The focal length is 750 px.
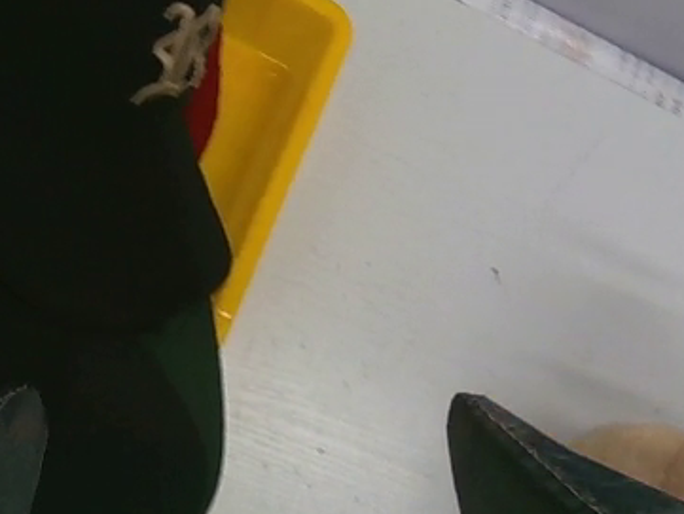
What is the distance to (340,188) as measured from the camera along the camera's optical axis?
0.472 m

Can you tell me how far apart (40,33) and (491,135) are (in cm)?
33.1

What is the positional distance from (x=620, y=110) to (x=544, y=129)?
2.62 inches

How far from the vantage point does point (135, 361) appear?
31.9cm

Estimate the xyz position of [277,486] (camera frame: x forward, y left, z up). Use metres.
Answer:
(0.421, 0.037, -0.133)

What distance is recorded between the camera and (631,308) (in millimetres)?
530

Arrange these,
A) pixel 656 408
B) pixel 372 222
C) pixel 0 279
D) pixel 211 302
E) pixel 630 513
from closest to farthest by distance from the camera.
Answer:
pixel 630 513, pixel 0 279, pixel 211 302, pixel 372 222, pixel 656 408

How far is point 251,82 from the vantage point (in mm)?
457

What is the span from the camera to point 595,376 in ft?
1.674

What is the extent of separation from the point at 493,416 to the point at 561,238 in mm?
414

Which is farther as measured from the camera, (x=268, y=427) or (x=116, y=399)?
(x=268, y=427)

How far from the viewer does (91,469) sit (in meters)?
0.301

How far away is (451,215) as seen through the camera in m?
0.495

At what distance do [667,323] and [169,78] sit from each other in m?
0.398

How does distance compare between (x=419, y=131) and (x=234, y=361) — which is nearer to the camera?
(x=234, y=361)

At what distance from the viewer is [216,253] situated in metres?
0.357

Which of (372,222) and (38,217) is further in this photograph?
(372,222)

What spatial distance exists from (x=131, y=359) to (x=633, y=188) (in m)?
0.388

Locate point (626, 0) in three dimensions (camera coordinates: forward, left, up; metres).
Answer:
(0.538, -0.190, 0.171)

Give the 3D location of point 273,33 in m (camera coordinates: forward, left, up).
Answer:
(0.441, 0.040, 0.129)

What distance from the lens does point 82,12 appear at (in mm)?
261

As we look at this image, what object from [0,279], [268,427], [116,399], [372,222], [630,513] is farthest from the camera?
[372,222]

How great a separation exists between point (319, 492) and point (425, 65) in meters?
0.283
